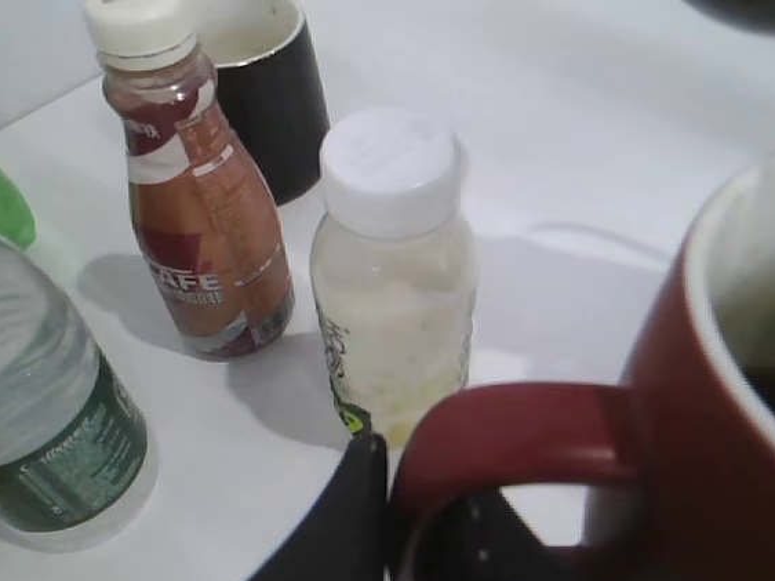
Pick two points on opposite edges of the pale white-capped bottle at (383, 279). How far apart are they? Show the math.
Real size ~ 5.3 cm
Opposite edges: (312, 289), (476, 267)
Size in the image = sqrt((476 - 312)**2 + (289 - 267)**2) = 165 px
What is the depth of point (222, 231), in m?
0.259
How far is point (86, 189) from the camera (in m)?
0.393
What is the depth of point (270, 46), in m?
0.376
